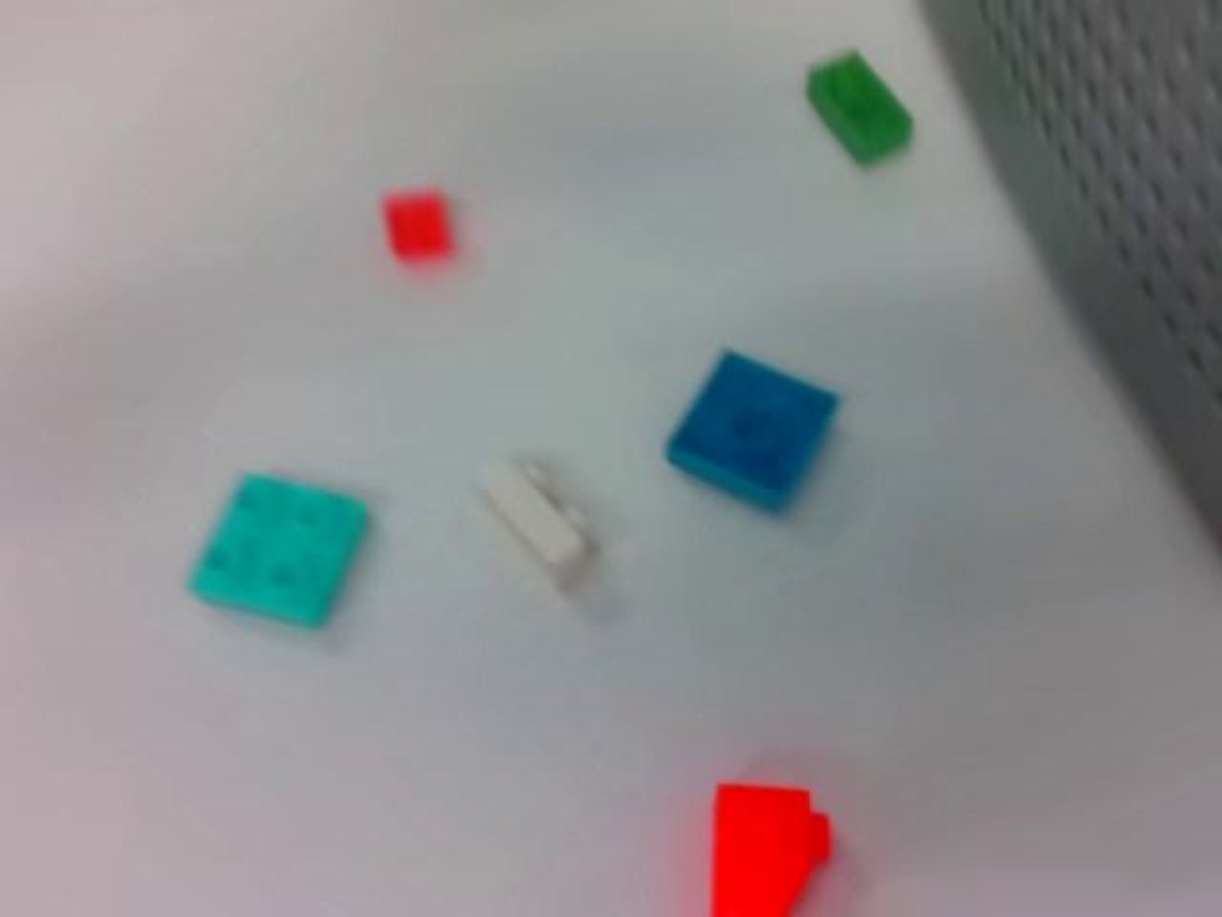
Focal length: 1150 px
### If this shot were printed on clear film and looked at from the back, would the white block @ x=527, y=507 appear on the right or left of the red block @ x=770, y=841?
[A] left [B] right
B

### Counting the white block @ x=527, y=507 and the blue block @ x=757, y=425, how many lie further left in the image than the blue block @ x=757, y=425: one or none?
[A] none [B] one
B

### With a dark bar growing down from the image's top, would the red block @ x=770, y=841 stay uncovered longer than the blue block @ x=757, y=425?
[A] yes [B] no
A

